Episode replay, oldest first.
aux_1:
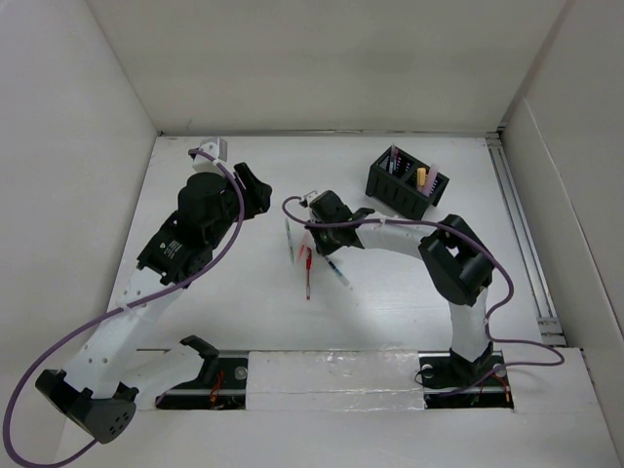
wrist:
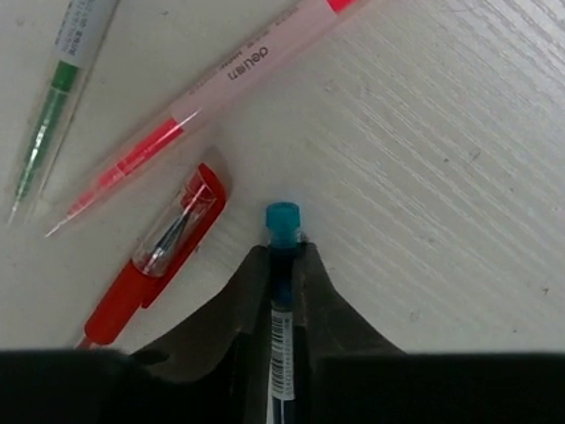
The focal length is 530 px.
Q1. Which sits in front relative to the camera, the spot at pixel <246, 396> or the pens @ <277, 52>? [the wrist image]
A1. Pretty sure it's the spot at pixel <246, 396>.

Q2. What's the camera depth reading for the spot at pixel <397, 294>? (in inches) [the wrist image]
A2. About 5.9 inches.

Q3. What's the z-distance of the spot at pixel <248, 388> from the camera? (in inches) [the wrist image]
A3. Looks like 2.9 inches.

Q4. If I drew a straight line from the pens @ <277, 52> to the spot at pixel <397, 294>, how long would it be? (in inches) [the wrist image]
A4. Roughly 3.0 inches.

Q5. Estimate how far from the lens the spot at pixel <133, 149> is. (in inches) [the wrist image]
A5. I'd say 5.7 inches.

